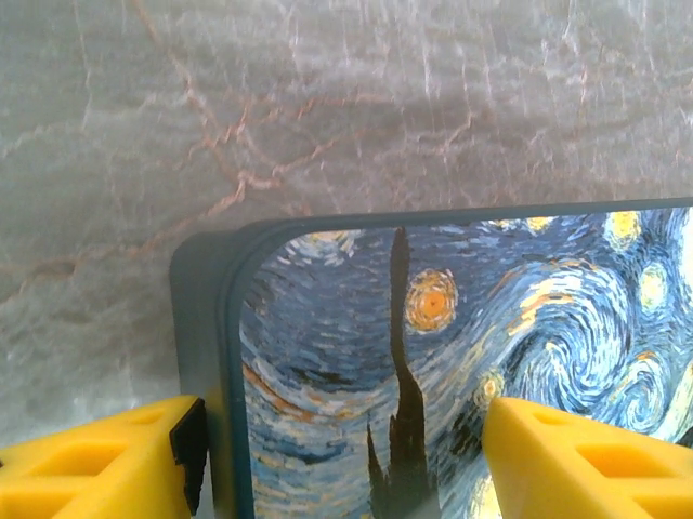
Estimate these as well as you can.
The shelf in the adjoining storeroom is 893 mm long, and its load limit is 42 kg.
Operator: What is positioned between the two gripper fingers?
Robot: A dark, rounded-corner object with a painted design
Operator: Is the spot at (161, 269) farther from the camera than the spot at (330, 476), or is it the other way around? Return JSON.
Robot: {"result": "spot at (161, 269)"}
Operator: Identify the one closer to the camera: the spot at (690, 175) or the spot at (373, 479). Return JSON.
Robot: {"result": "spot at (373, 479)"}
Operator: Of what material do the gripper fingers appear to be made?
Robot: They appear to be made of plastic.
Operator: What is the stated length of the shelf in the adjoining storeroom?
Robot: 893 mm
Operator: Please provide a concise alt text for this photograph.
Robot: Two yellow gripper fingers are positioned around a dark object decorated with a swirling night-sky painting, on a grey veined surface.
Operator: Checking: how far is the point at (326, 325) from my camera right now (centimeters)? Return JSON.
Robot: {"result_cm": 6.9}
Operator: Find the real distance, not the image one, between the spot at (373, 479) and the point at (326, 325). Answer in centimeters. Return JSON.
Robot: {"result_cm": 3.1}
